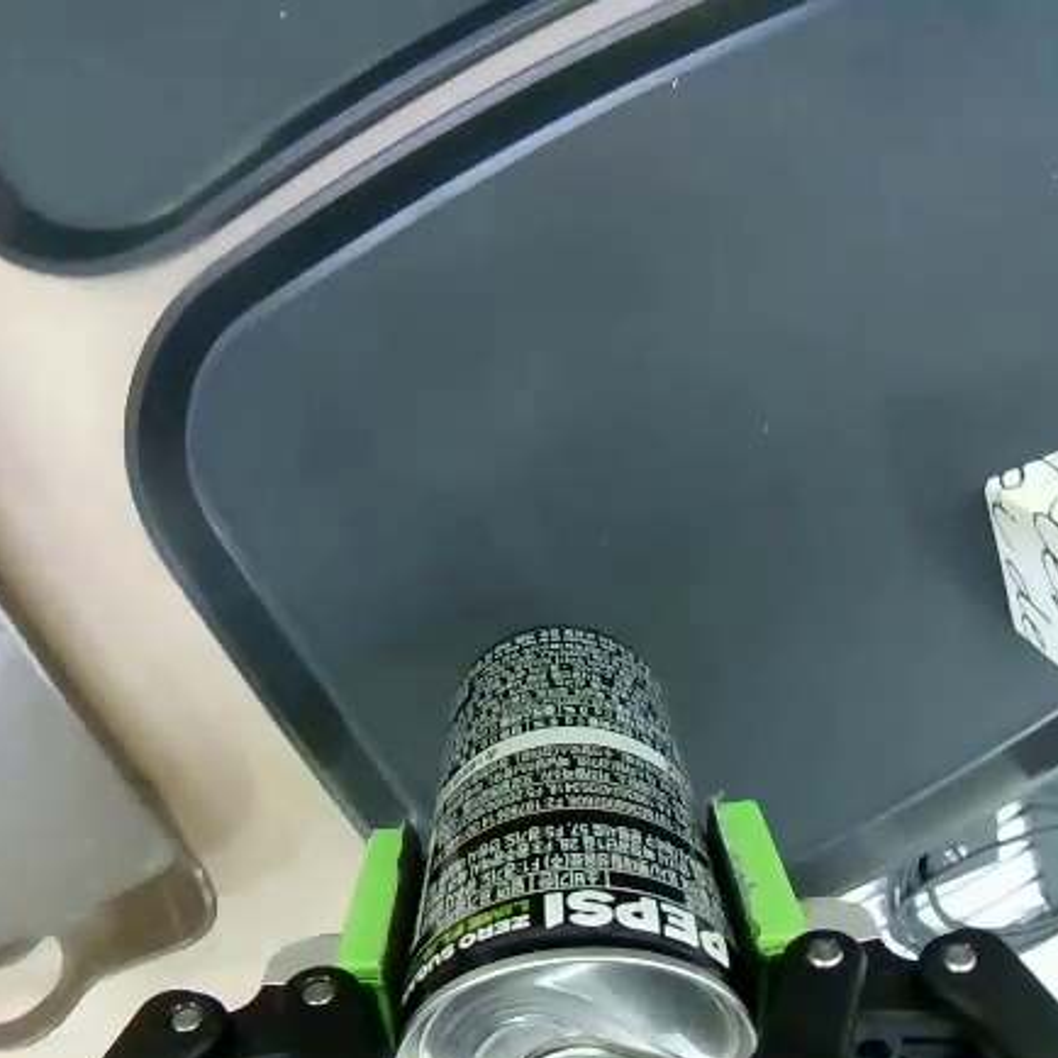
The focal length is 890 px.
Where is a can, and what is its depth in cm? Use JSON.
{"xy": [578, 1022], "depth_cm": 10.2}
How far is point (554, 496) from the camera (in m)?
0.24
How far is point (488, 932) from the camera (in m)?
0.10
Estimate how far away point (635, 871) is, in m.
0.12
